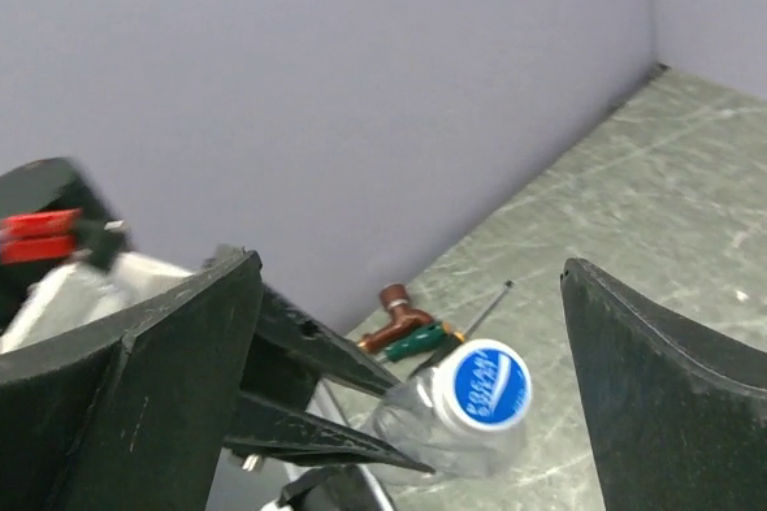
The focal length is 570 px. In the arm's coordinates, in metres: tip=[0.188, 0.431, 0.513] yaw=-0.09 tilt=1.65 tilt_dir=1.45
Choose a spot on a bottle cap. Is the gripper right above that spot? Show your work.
Bottle cap: pixel (482, 377)
Spot straight below the gripper: (483, 370)
Offset right in the picture ≈ -0.002 m
Offset up in the picture ≈ -0.001 m
Picture right, in the arm's axes = (cos(yaw), sin(yaw)) = (cos(-0.09), sin(-0.09)) = (0.996, -0.090)
Picture up, in the arm's axes = (-sin(yaw), cos(yaw)) = (0.090, 0.996)
Move = offset right · picture right + offset up · picture up = -0.002 · (0.996, -0.090) + (-0.001) · (0.090, 0.996) = (-0.002, -0.001) m
Target = tip + move = (0.188, 0.431) + (-0.002, -0.001) = (0.186, 0.430) m
Length of the move = √((-0.002)² + (-0.001)²) = 0.002 m
Lined up (within 0.02 m)? 0.002 < 0.02, so yes
